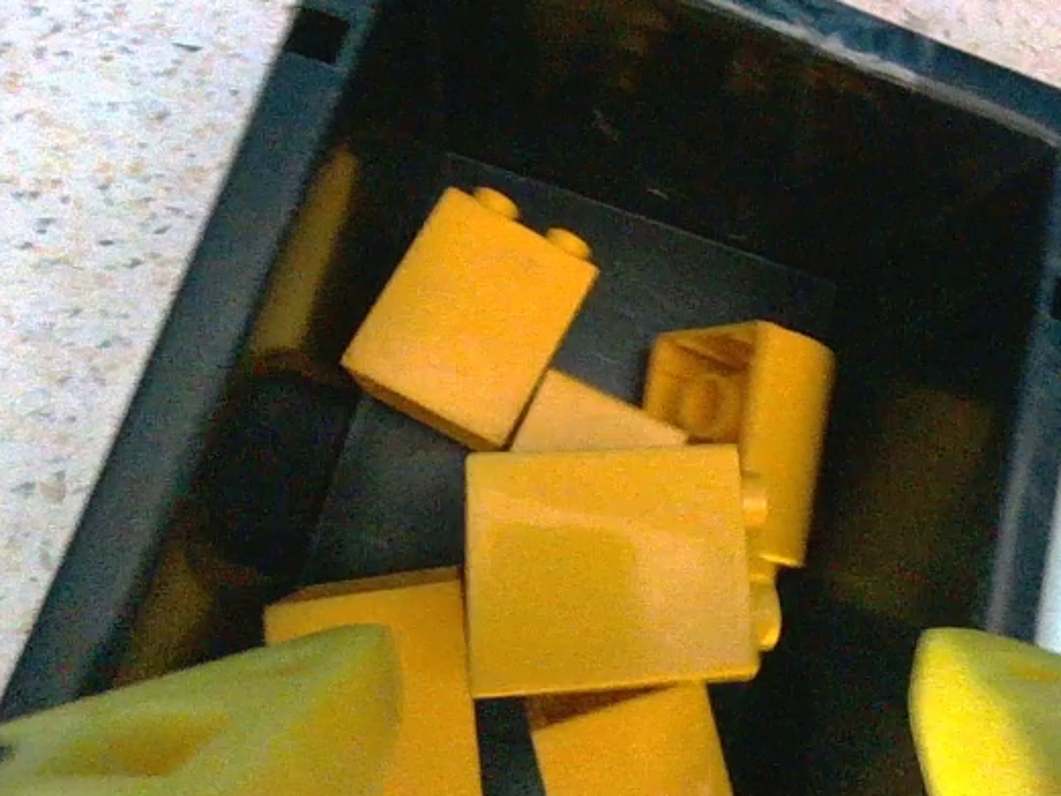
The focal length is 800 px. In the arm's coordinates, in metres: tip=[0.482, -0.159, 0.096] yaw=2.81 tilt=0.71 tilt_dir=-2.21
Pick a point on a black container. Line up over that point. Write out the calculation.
Black container: pixel (758, 149)
Going straight down, the gripper lands at: (600, 633)
Error right in the image ≈ 0.026 m
Error up in the image ≈ 0.084 m
Image right, in the arm's axes = (cos(yaw), sin(yaw)) = (cos(2.81), sin(2.81)) = (-0.946, 0.326)
Image up, in the arm's axes = (-sin(yaw), cos(yaw)) = (-0.326, -0.946)
Move = error right · image right + error up · image up = 0.026 · (-0.946, 0.326) + 0.084 · (-0.326, -0.946) = (-0.052, -0.071) m
Target = tip + move = (0.482, -0.159) + (-0.052, -0.071) = (0.430, -0.230) m
Length of the move = √((-0.052)² + (-0.071)²) = 0.088 m
Lined up already (within 0.02 m)? 0.088 ≥ 0.02, so no
